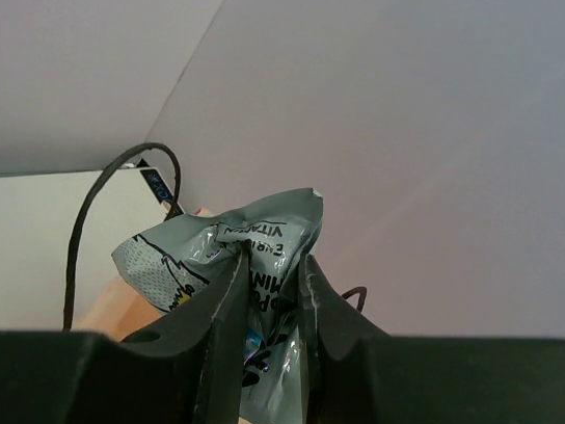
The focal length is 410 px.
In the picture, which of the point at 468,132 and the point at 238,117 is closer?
the point at 468,132

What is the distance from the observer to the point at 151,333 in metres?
0.077

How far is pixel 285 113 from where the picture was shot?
56.1 centimetres

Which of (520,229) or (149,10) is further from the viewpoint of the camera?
(149,10)

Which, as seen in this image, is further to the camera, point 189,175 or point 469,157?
point 189,175

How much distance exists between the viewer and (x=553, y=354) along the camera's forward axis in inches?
1.31

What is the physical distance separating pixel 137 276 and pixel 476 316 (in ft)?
1.374

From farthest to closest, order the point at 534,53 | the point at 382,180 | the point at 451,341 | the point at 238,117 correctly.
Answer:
the point at 238,117 > the point at 382,180 > the point at 534,53 > the point at 451,341

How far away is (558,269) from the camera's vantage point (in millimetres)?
398

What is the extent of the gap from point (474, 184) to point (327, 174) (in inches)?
7.17

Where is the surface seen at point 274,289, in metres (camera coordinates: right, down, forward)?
(-0.003, 0.026, 0.134)

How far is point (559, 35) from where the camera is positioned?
14.62 inches

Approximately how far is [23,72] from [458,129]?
51.1 centimetres

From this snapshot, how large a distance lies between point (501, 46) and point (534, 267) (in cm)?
22.7

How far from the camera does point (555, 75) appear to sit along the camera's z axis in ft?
1.240

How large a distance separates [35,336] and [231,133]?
604 mm

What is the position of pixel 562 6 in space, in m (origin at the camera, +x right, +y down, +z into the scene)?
(0.258, -0.189, 0.367)

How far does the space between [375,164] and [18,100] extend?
0.455 meters

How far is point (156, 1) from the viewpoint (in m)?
0.522

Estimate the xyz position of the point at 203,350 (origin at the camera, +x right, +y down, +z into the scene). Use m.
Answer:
(-0.014, 0.025, 0.072)

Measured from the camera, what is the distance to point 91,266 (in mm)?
538

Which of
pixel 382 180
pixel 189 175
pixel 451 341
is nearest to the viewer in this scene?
pixel 451 341

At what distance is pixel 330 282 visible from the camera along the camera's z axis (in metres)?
0.566
